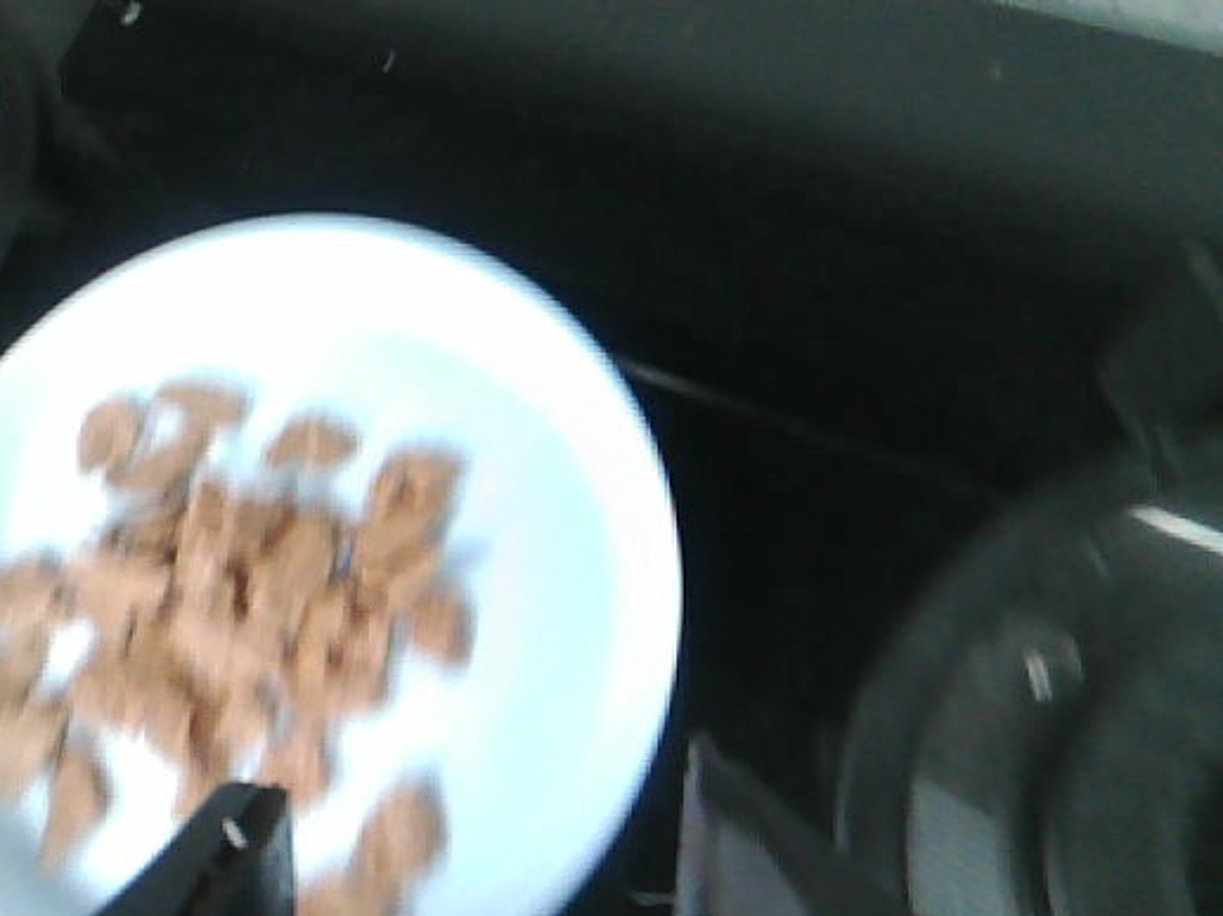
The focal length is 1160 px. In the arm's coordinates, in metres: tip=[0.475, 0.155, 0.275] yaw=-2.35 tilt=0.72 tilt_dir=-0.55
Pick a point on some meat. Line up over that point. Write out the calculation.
Meat: pixel (218, 626)
Spot straight below the gripper: (617, 907)
Gap right in the image ≈ -0.089 m
Gap up in the image ≈ 0.064 m
Image right, in the arm's axes = (cos(yaw), sin(yaw)) = (cos(-2.35), sin(-2.35)) = (-0.703, -0.711)
Image up, in the arm's axes = (-sin(yaw), cos(yaw)) = (0.711, -0.703)
Move = gap right × image right + gap up × image up = -0.089 × (-0.703, -0.711) + 0.064 × (0.711, -0.703) = (0.108, 0.018) m
New position = tip + move = (0.475, 0.155) + (0.108, 0.018) = (0.583, 0.173) m
Length of the move = √(0.108² + 0.018²) = 0.109 m
Lined up before the move (within 0.02 m)? 0.109 ≥ 0.02, so no
